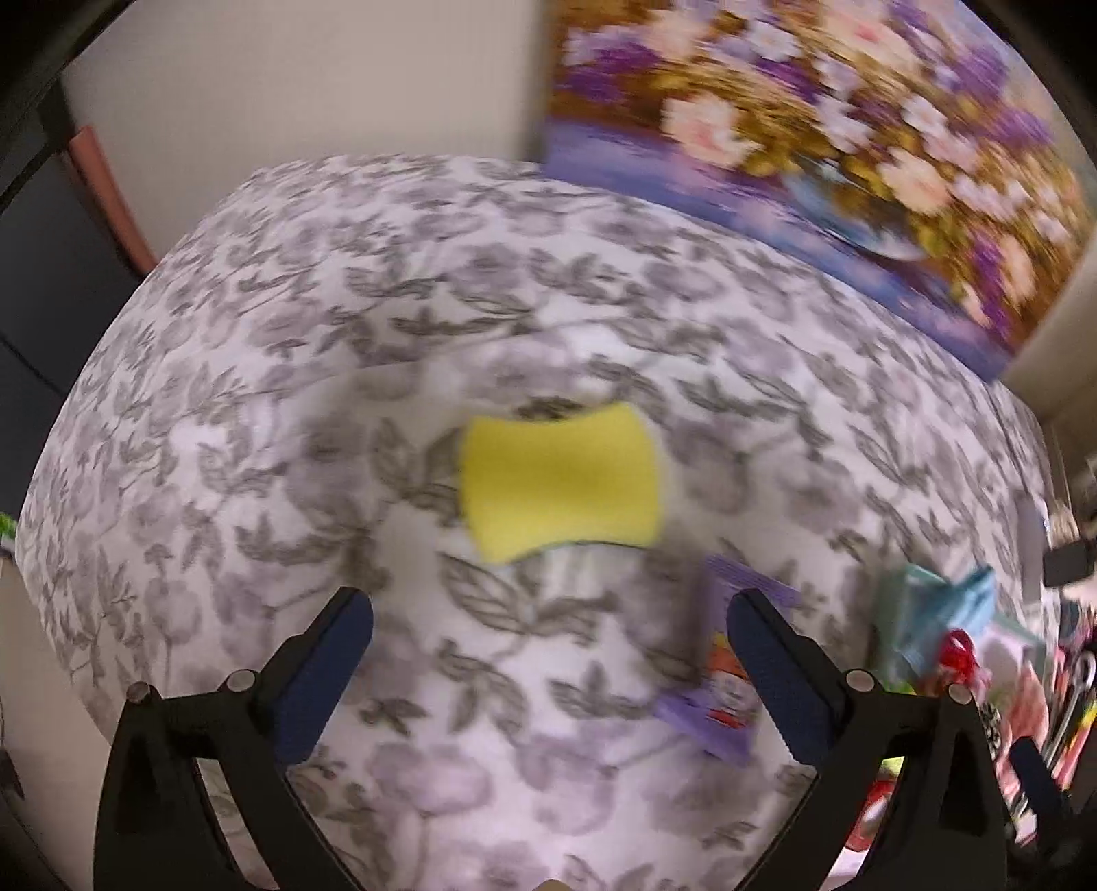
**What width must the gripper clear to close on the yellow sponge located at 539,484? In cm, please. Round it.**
My estimate is 6 cm.

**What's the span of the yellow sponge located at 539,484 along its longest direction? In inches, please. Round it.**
Looks like 4 in.

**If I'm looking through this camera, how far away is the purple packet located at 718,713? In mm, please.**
160 mm from the camera.

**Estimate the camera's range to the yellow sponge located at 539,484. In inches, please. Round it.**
Roughly 8 in from the viewpoint.

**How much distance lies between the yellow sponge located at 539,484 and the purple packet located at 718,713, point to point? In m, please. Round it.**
roughly 0.14 m

